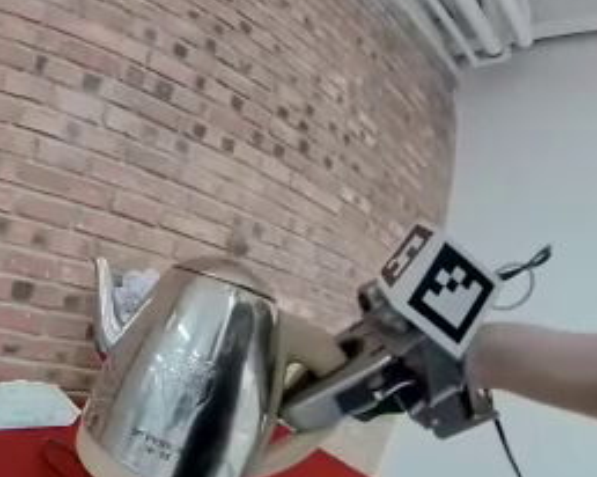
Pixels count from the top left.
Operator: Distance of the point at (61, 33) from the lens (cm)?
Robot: approx. 61.1 cm
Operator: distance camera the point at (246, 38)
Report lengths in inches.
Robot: approx. 38.7 in
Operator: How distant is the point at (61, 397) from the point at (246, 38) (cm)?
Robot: approx. 104.7 cm
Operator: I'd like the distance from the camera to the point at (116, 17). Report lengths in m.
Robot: approx. 0.704 m
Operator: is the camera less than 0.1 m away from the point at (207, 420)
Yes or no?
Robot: no
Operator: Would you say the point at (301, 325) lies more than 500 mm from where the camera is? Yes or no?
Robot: no
